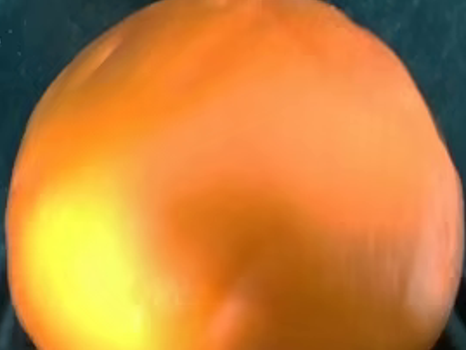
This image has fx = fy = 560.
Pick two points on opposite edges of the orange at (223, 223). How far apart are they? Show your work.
True size ≈ 5.7 cm
Edge pixels: (28, 332), (428, 110)
Size in the image = sqrt((428 - 28)^2 + (332 - 110)^2) = 457 px
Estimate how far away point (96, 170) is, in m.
0.059
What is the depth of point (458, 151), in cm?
17.7
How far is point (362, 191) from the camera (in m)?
0.061
